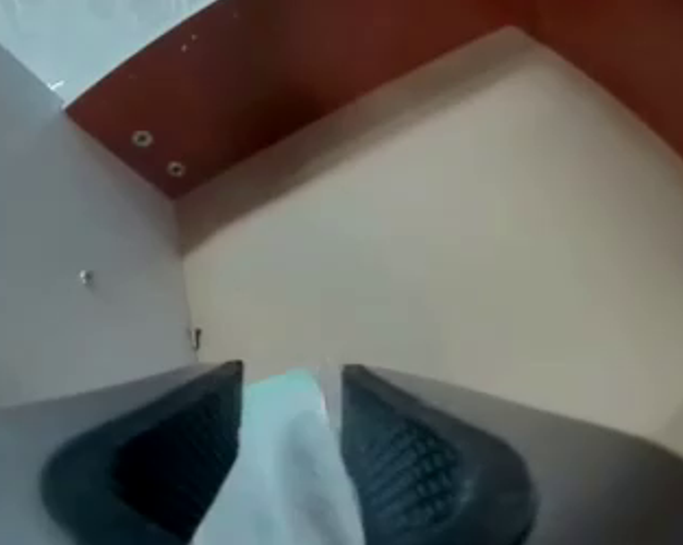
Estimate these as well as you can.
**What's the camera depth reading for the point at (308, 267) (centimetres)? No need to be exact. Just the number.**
17

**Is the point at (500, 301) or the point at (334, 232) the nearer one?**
point at (500, 301)

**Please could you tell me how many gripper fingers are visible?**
There are two gripper fingers visible.

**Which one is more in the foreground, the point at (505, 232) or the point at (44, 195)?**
point at (44, 195)

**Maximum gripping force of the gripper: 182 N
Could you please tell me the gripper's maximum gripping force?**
182 N

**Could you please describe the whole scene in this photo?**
Two dark gripper fingers with textured pads reach in from the bottom, with a pale, bluish-white item between them. Beyond them is a plain light-coloured surface bordered by reddish-brown panels at the top and a pale panel on the left. Small metal fittings can be seen on the panels.

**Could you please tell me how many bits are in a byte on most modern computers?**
Eight bits

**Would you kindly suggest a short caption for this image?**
A robot gripper reaches into a corner formed by pale and reddish-brown panels.

